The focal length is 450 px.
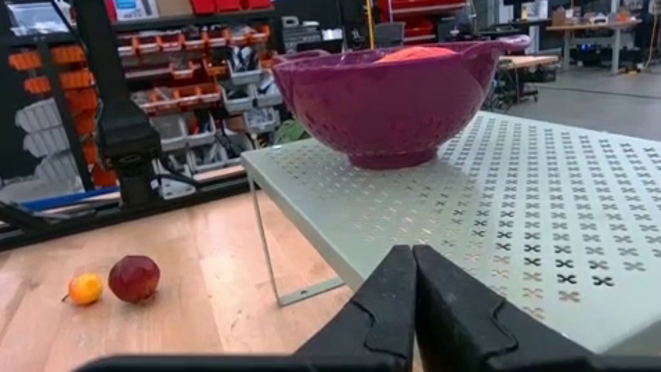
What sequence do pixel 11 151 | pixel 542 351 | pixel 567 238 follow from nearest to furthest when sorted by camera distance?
pixel 542 351, pixel 567 238, pixel 11 151

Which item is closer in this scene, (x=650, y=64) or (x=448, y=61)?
(x=448, y=61)

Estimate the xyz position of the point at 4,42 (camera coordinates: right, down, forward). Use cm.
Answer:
(-185.3, -82.2, 270.1)

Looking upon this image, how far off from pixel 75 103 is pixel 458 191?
9.919ft

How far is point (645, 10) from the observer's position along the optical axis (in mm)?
4695

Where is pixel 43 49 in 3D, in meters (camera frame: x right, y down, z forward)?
(-1.605, -0.769, 2.639)

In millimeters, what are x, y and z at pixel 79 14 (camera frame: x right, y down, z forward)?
(-330, -227, 618)

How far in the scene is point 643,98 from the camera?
13.898 feet

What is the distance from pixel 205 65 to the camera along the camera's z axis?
7.982ft

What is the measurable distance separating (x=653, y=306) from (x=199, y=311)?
39.5cm

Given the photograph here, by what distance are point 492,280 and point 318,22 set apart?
5224 mm

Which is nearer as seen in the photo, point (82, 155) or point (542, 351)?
point (542, 351)

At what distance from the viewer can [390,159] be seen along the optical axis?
0.285 meters

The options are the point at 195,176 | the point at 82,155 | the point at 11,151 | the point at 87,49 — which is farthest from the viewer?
the point at 11,151

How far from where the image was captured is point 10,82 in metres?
3.666

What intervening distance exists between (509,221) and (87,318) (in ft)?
1.434

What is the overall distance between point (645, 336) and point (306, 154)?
0.268m

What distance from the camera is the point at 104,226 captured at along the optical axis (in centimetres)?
72.2

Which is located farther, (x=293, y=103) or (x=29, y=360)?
(x=29, y=360)

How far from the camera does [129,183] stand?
0.720 m

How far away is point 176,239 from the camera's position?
0.629m

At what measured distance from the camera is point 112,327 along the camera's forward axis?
443 mm

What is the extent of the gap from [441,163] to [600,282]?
151 millimetres
